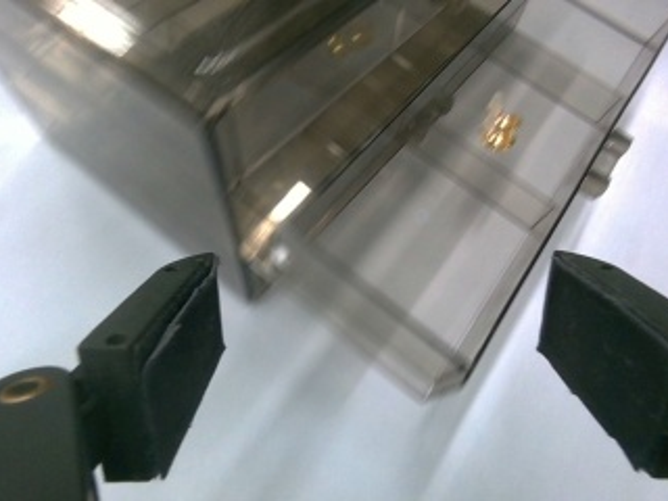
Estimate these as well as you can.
greater camera distance (the spot at column 136, row 203, the spot at column 80, row 55):
spot at column 136, row 203
sensor-to-spot at column 614, row 94 distance (inches):
10.0
direct distance the spot at column 80, row 55–the spot at column 428, row 433 (inches):
6.3
additional distance the spot at column 67, row 337 beyond the spot at column 165, row 339 (inches):
3.9
depth reading for the spot at column 510, row 109 (inches):
9.5
distance from the spot at column 67, row 337 to the spot at column 614, row 94 (inches):
11.8
the spot at column 510, row 109–the spot at column 136, row 203 distance (inches):
7.6
distance from camera to the spot at column 428, row 433 (inches):
6.5
